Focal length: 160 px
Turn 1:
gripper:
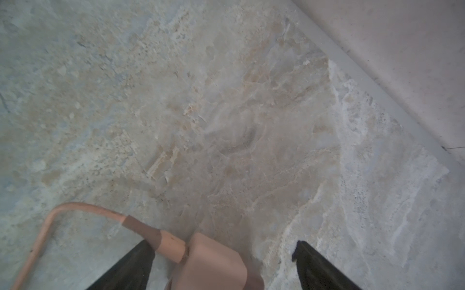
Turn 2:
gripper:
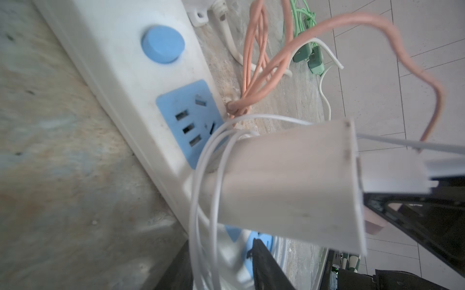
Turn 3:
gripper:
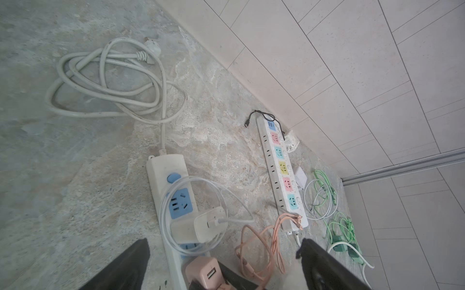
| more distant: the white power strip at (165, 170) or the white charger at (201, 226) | the white power strip |
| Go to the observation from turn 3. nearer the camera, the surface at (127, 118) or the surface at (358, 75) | the surface at (127, 118) |
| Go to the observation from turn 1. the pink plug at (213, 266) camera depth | 8.9 centimetres |
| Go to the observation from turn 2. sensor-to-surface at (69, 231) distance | 6.5 centimetres |
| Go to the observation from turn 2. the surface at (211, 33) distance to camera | 14.0 centimetres |
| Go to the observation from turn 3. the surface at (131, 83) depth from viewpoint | 28.2 centimetres |
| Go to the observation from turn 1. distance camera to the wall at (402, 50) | 13.8 centimetres |
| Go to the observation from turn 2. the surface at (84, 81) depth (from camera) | 7.3 centimetres |
